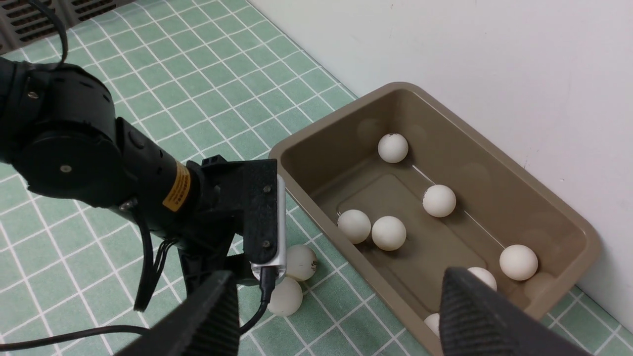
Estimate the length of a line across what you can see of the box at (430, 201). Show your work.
Physical size ≈ 31.7 cm
Endpoints: (344, 106), (537, 319)
Size in pixels = √((537 - 344)² + (319 - 106)²) = 287 px
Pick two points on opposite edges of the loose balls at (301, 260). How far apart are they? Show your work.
Physical size ≈ 4.2 cm
Endpoints: (301, 281), (302, 244)
Size in pixels = √((302 - 301)² + (281 - 244)²) = 37 px
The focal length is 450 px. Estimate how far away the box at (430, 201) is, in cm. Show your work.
Distance from the camera = focal length · physical size / size in pixels = 450 · 31.7 / 287 = 49.7 cm
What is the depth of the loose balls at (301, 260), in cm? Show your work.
Distance from the camera = focal length · physical size / size in pixels = 450 · 4.2 / 37 = 51.1 cm
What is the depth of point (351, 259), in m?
0.434
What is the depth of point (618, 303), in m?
0.503
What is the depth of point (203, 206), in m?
0.360
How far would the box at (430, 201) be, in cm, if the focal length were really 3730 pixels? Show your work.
Distance from the camera = focal length · physical size / size in pixels = 3730 · 31.7 / 287 = 412.0 cm
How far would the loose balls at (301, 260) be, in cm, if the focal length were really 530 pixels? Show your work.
Distance from the camera = focal length · physical size / size in pixels = 530 · 4.2 / 37 = 60.2 cm
